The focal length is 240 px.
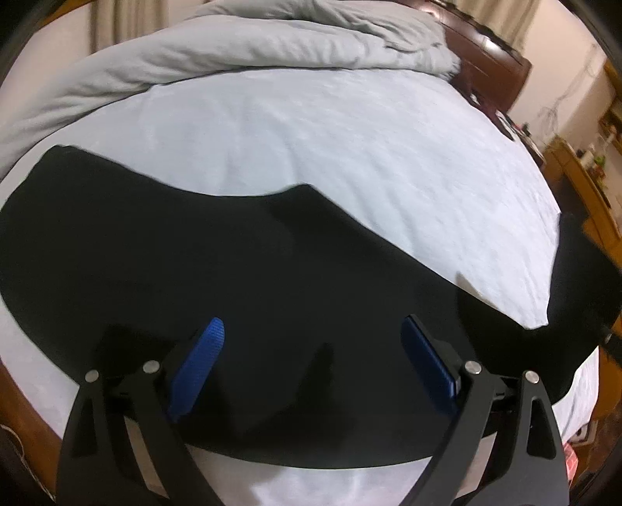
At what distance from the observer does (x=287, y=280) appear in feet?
0.50

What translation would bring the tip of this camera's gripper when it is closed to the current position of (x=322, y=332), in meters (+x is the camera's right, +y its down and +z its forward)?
(0.006, 0.011, 0.010)

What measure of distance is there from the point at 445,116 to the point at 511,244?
44.3 cm

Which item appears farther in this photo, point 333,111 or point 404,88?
point 404,88

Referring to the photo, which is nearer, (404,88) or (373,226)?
(373,226)

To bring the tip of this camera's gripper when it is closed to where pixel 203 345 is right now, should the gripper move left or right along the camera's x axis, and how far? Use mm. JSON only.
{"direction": "left", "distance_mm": 43}

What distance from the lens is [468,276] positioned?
254 mm

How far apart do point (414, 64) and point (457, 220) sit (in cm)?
81.5

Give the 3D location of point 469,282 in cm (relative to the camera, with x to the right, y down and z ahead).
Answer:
(19.2, 3.2, 25.0)

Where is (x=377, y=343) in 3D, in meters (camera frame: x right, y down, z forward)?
(0.042, 0.058, 0.148)

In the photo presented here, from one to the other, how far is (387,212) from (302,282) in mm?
158

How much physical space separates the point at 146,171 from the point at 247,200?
0.13m

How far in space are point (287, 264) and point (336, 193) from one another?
0.422 ft

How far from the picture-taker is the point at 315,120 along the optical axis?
0.33m

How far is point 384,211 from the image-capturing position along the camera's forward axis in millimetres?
263

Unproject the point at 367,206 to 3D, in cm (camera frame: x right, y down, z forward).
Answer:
(6.0, -5.6, 25.9)

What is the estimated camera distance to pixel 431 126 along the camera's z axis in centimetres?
46.1

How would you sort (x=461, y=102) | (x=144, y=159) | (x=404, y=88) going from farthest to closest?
(x=461, y=102) > (x=404, y=88) > (x=144, y=159)

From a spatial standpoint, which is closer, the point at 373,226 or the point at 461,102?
the point at 373,226

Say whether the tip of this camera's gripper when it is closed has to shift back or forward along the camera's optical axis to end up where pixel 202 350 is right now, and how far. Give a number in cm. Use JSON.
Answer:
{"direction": "back", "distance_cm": 4.9}

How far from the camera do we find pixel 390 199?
0.913 feet

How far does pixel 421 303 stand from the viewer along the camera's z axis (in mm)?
171

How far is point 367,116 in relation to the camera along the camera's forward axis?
0.39 m

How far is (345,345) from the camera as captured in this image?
0.14 metres

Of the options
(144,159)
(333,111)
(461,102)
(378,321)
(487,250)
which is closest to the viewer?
(378,321)

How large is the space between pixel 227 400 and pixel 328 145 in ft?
1.00

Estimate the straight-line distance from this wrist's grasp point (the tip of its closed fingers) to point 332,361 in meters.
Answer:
0.03
